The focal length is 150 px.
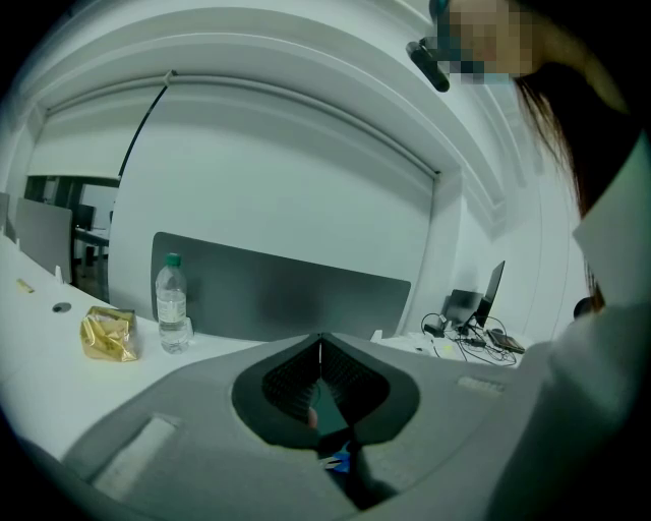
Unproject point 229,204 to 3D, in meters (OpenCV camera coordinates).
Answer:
(-0.380, -0.220, 0.538)

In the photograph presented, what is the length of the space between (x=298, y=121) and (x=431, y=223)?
1017 mm

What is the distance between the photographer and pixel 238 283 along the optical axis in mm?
336

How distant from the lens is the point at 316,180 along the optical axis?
2.125ft

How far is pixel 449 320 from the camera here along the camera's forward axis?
75.2 centimetres

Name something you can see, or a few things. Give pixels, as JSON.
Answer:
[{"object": "scissors", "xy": [341, 463]}]

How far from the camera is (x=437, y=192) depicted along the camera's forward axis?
90.0 cm

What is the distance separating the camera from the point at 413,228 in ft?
2.91

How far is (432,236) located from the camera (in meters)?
0.91

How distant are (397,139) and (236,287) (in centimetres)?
110.5

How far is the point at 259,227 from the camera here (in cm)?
59.3

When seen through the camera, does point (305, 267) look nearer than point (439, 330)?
Yes

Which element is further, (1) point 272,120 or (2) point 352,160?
(2) point 352,160

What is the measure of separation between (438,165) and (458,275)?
30.96 inches

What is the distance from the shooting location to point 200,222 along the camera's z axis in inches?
19.99

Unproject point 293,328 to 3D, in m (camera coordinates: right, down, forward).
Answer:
(-0.087, 0.195, 0.405)

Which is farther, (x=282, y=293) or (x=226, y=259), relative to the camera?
(x=282, y=293)

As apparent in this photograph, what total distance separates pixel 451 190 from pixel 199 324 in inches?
56.43
